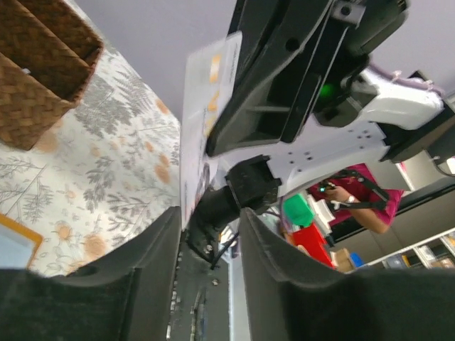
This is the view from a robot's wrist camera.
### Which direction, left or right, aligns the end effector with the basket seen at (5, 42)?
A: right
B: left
B

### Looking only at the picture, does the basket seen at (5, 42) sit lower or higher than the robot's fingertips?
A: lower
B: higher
B

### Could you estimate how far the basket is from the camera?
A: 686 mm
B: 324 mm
B

